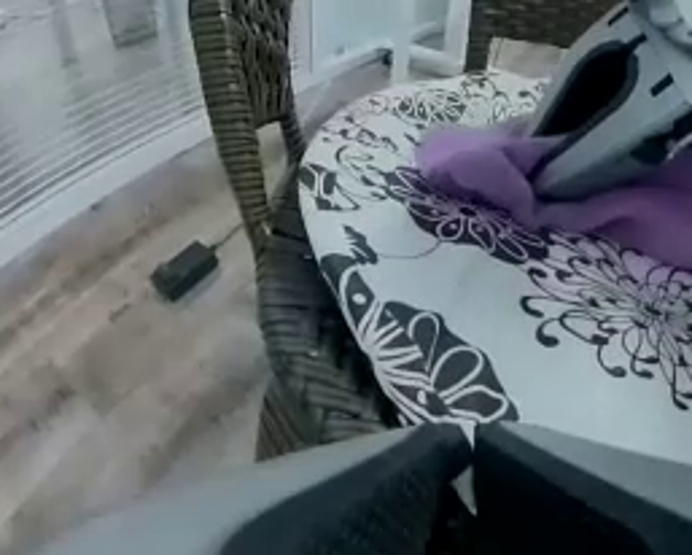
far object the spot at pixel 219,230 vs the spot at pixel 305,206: the spot at pixel 219,230
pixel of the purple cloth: 655,216
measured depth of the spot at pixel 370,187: 18.2 centimetres
